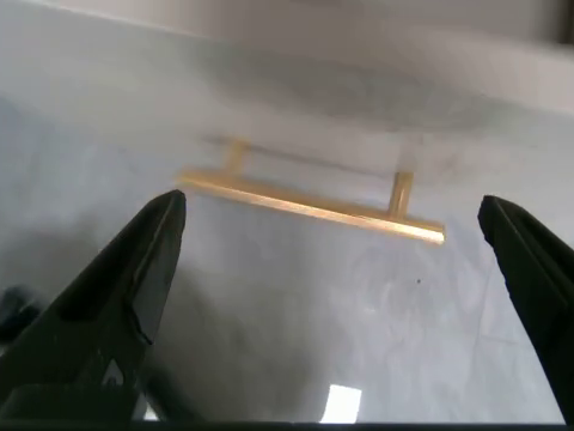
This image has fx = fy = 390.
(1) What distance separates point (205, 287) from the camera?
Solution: roughly 65.9 cm
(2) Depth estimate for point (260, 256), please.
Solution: roughly 65.3 cm
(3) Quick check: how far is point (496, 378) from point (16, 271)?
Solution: roughly 81.4 cm
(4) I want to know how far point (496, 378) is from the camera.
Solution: roughly 62.4 cm
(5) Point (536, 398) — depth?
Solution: roughly 61.1 cm
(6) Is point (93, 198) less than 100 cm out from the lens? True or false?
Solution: true
